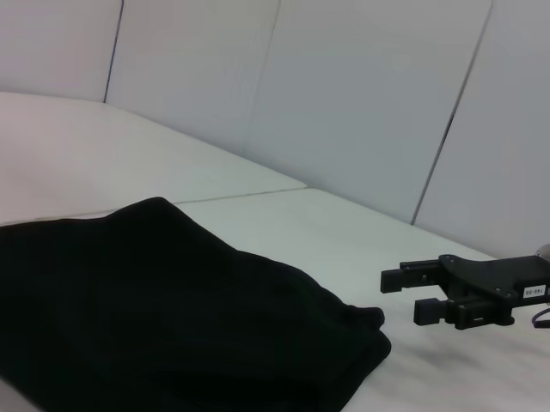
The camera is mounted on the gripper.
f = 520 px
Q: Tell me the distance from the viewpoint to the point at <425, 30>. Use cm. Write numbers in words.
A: Eighty centimetres.
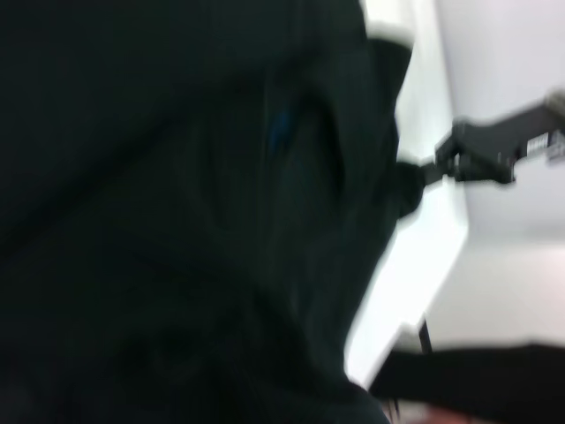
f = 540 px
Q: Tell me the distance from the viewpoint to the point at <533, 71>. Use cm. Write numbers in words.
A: Seventy-six centimetres.
